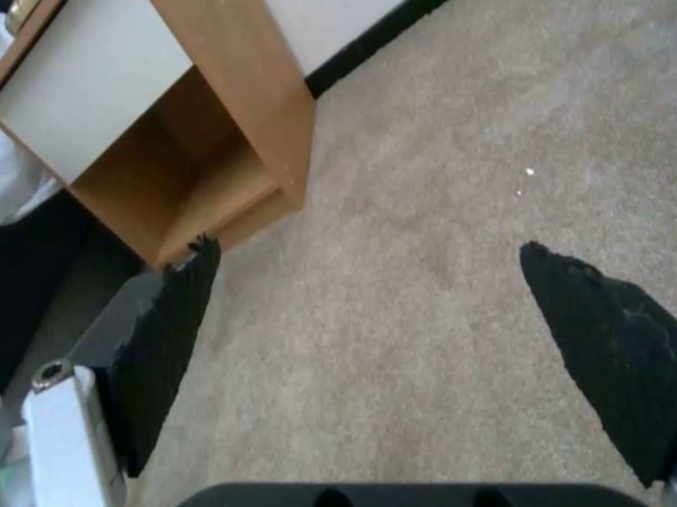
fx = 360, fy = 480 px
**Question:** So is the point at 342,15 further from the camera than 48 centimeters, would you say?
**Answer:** yes

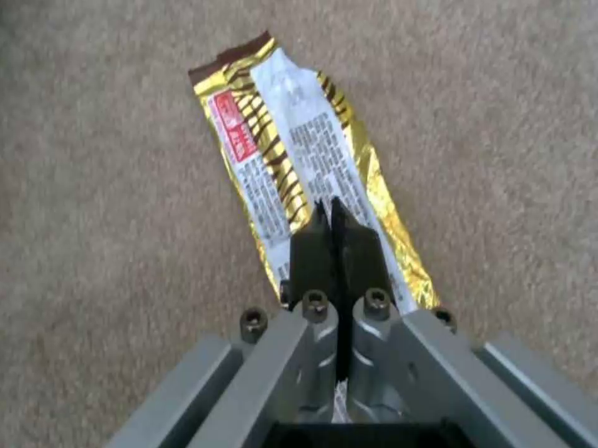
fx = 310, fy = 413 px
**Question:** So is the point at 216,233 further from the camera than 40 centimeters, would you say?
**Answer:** no

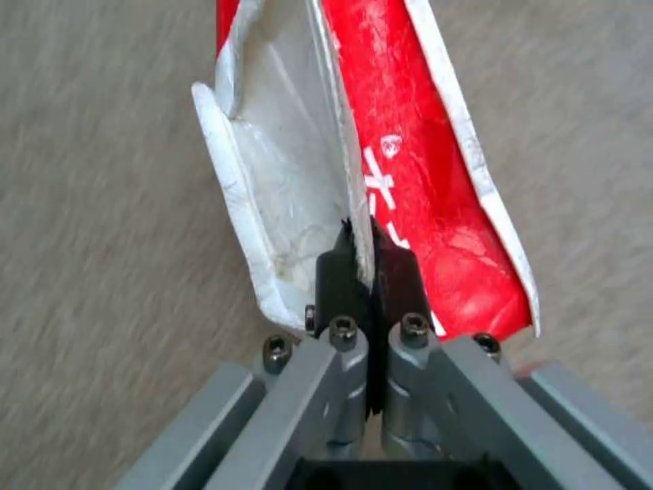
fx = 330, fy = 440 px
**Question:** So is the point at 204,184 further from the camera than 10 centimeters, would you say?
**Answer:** yes

